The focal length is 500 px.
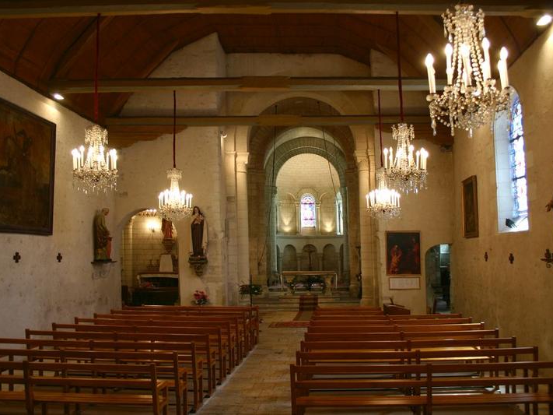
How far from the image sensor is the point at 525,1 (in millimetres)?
7512

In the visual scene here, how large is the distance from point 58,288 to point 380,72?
33.6 feet

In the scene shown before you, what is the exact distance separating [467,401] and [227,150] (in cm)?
1313

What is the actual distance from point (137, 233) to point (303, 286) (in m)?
6.98

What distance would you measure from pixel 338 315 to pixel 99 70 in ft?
26.6

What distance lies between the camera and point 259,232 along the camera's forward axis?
21669mm

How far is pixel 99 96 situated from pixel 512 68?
31.8ft

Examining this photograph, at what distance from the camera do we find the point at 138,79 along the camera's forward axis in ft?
36.3

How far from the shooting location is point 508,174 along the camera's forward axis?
1036 cm

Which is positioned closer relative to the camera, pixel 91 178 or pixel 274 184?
pixel 91 178

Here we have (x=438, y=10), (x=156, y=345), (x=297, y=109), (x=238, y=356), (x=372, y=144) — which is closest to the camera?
(x=156, y=345)

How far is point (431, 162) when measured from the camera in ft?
47.0

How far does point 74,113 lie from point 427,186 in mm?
9564

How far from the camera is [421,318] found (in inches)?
344

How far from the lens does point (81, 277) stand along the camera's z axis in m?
12.1

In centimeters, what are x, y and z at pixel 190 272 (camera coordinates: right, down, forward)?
(-240, 184, 1421)

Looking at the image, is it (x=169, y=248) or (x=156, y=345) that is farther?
(x=169, y=248)

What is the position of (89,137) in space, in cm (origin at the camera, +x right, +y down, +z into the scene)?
(-297, -111, 803)

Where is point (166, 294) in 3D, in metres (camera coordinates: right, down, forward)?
(-3.77, 3.00, 17.43)

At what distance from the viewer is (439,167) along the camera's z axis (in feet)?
46.8

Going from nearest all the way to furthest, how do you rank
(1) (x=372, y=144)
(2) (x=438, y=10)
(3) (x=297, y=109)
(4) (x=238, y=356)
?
1. (2) (x=438, y=10)
2. (4) (x=238, y=356)
3. (1) (x=372, y=144)
4. (3) (x=297, y=109)

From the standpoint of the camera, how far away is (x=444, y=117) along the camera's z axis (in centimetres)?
1378

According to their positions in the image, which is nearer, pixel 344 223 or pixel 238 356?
pixel 238 356
